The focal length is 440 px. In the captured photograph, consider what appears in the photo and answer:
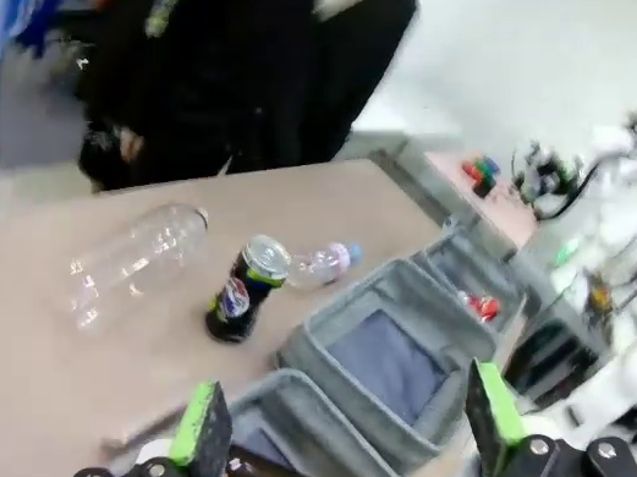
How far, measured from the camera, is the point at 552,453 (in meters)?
0.084

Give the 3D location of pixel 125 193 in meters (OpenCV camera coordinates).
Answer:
(-0.277, -0.067, 0.596)

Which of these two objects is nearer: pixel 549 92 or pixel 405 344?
pixel 405 344

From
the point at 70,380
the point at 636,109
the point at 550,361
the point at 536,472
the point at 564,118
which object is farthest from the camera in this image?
the point at 564,118

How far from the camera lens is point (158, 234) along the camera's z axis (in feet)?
1.900

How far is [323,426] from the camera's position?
429 mm

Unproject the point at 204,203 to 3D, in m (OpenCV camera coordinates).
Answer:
(-0.178, -0.056, 0.680)

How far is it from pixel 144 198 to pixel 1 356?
322mm

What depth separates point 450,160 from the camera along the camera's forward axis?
212.9cm

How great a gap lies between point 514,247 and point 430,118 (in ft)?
3.321

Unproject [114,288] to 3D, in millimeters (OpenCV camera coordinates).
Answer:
(-239, 55, 480)

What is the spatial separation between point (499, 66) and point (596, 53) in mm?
816

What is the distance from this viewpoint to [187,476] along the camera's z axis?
0.309ft

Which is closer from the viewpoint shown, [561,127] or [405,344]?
[405,344]

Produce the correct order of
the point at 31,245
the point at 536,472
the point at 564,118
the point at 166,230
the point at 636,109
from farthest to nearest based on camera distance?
1. the point at 564,118
2. the point at 636,109
3. the point at 166,230
4. the point at 31,245
5. the point at 536,472

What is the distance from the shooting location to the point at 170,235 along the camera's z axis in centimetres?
59.0

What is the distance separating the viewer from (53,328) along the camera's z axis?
400 mm

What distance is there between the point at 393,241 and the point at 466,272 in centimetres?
19.7

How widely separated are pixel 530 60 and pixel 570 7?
1.873ft

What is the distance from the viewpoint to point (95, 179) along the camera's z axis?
4.595 feet

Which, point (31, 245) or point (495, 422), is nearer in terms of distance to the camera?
point (495, 422)

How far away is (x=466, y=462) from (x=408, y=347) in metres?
0.298

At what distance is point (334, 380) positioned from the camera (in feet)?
1.504
